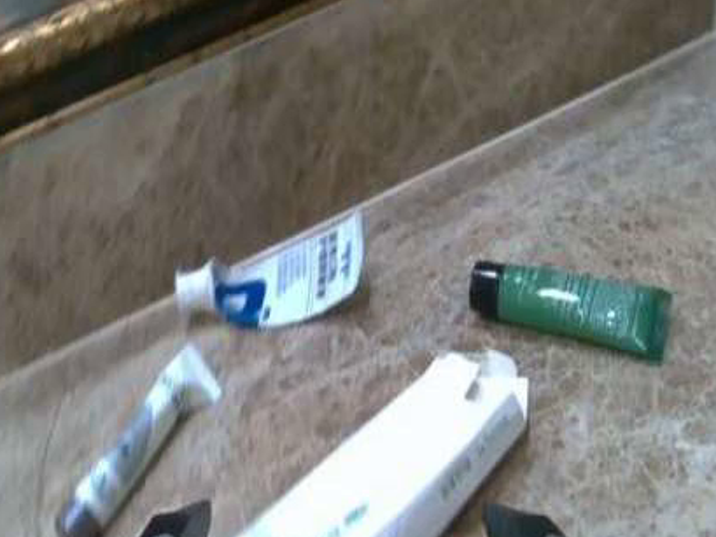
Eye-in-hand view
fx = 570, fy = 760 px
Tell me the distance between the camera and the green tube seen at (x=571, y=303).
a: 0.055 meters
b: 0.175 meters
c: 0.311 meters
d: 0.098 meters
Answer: c
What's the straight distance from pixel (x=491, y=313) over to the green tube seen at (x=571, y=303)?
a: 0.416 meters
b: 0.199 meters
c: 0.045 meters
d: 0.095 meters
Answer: c
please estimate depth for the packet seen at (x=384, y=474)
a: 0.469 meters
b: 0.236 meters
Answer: b
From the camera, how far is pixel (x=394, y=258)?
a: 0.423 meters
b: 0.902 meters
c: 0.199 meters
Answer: a
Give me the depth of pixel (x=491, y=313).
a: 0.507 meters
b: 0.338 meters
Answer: b
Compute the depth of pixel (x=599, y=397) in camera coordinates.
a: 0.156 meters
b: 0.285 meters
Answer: b
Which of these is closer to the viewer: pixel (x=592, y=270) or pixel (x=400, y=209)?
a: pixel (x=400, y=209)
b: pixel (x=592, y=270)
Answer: b
